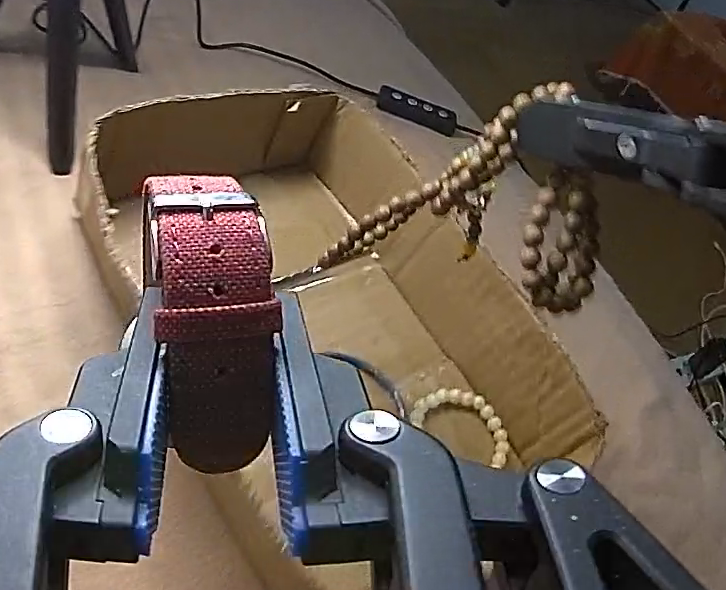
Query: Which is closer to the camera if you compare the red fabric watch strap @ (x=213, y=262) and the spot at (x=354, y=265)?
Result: The red fabric watch strap @ (x=213, y=262), by the look of it.
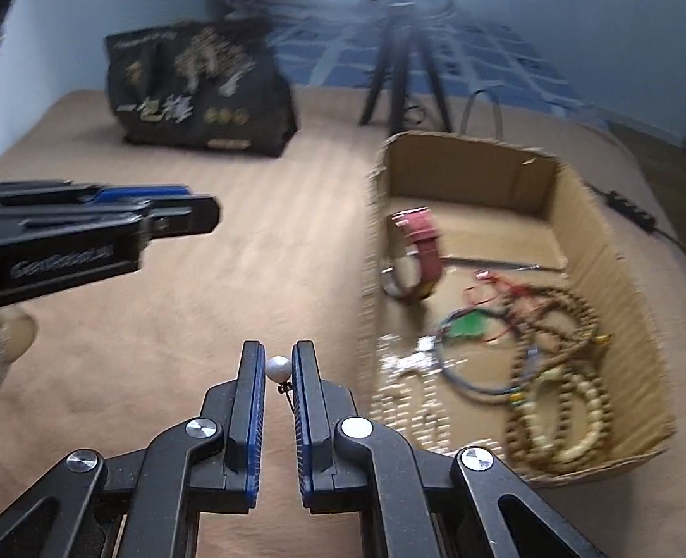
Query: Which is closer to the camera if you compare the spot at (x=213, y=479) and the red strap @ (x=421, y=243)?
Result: The spot at (x=213, y=479), by the look of it.
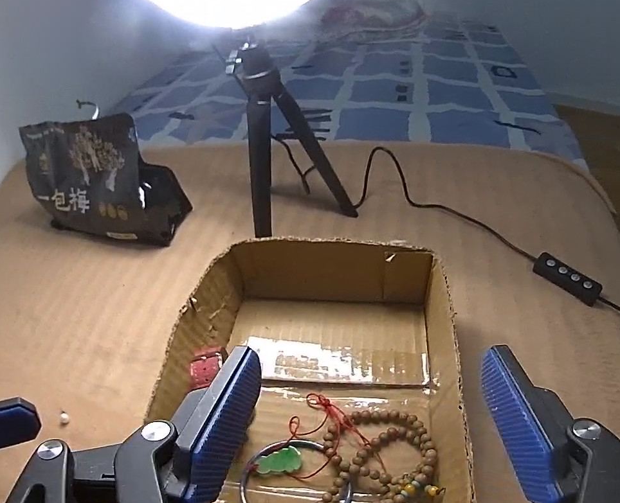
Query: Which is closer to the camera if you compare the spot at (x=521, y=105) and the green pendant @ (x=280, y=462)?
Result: The green pendant @ (x=280, y=462), by the look of it.
